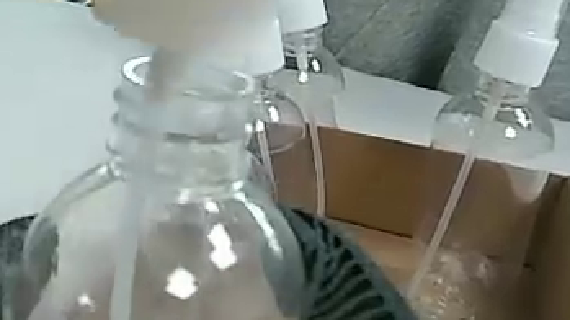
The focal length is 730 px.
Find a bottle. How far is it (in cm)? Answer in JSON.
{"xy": [172, 203], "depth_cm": 10.5}
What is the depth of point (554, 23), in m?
0.279
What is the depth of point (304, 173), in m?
0.366
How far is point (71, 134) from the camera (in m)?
0.508
